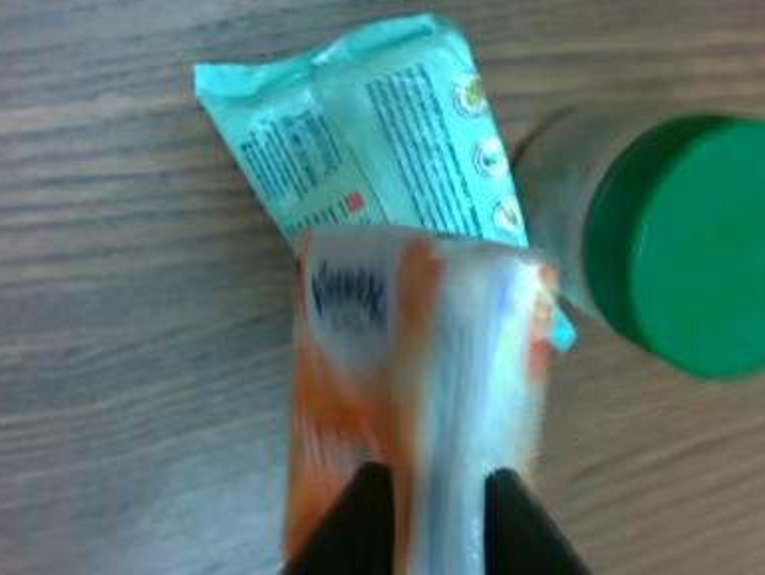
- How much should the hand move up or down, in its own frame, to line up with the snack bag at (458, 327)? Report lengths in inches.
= 1.0 up
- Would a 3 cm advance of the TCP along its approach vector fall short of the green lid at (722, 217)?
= Yes.
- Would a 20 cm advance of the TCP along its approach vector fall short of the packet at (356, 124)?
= No.
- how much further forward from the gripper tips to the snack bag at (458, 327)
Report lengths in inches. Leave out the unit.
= 0.2
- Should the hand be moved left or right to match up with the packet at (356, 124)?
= left
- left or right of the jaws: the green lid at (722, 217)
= right
